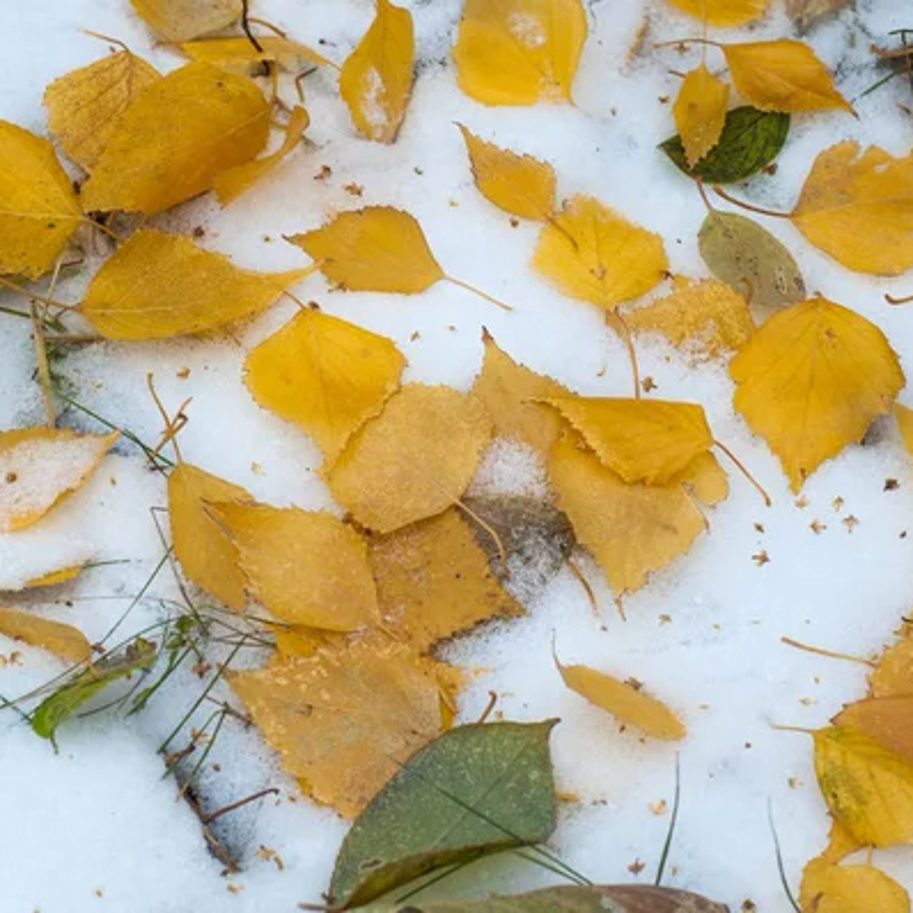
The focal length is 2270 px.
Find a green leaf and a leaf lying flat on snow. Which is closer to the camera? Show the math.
Green leaf: at (735, 145), depth ~ 50.9 cm
Leaf lying flat on snow: at (450, 808), depth ~ 44.8 cm
Comparison: 44.8 < 50.9
Closer to the camera: leaf lying flat on snow
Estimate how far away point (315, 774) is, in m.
0.46
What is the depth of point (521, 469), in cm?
48.3
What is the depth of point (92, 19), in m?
0.52
